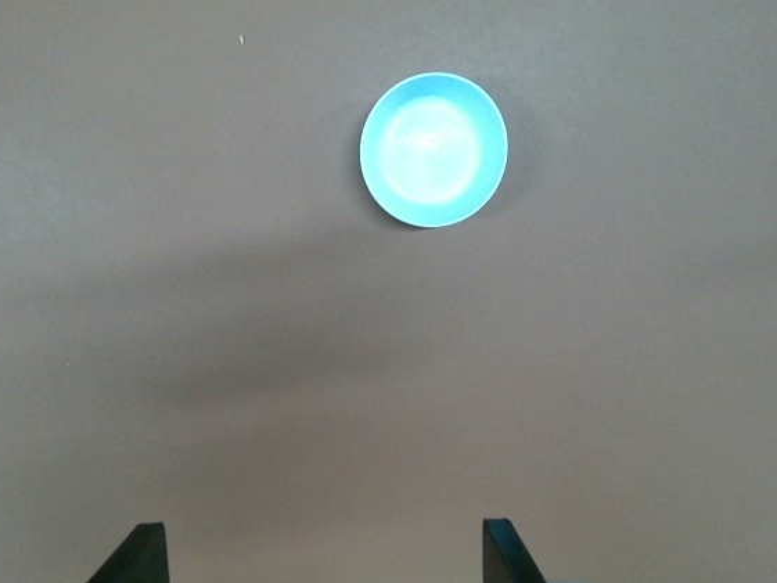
Let me know the depth of the light blue bowl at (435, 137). Answer in inches.

18.2 inches

How far left/right must the TCP travel to sit in line with the light blue bowl, in inches?

Right: 3.1 inches

